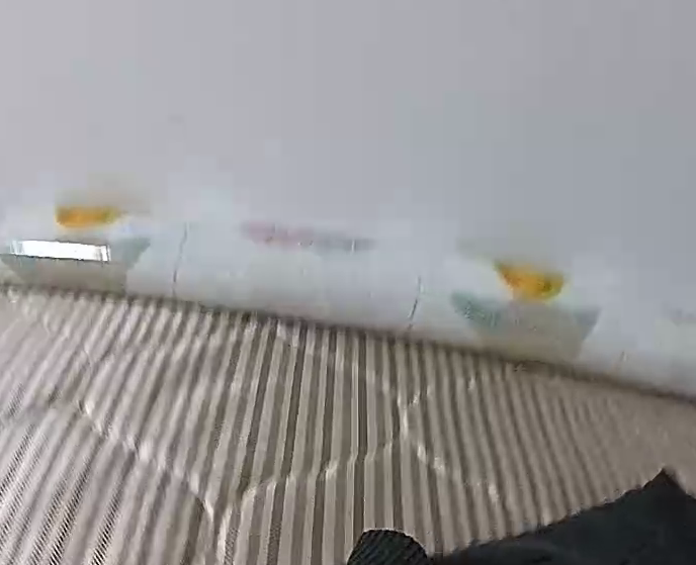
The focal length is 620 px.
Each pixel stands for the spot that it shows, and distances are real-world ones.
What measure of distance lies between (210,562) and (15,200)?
0.880 feet

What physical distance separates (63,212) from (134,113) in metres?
0.07

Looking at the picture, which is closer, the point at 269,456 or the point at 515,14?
the point at 269,456

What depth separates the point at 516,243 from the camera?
0.36m

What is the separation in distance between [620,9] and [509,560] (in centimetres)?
29.2

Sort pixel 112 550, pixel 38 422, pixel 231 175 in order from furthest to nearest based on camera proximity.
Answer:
pixel 231 175, pixel 38 422, pixel 112 550

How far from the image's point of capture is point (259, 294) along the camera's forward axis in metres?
0.32

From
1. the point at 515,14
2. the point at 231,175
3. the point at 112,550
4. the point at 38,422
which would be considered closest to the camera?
the point at 112,550

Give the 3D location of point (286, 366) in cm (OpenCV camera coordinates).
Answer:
(-3.0, 4.1, 30.3)

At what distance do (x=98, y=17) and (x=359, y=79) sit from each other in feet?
0.48

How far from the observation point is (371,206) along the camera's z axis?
35.4cm

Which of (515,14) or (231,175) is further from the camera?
(231,175)

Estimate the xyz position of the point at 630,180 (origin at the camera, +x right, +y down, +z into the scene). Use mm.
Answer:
(164, -69, 342)

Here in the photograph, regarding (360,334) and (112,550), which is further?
(360,334)

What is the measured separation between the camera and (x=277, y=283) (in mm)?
320

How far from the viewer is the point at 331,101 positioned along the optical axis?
0.33 meters

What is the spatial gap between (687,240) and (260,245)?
0.26 m

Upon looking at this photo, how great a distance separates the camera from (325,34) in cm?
31.4

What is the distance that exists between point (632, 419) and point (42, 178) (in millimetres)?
373

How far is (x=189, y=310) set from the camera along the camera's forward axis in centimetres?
32.8

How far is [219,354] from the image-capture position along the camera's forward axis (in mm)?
301

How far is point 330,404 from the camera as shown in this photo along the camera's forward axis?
0.931 feet

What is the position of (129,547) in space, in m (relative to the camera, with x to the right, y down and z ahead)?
(-0.079, 0.091, 0.197)
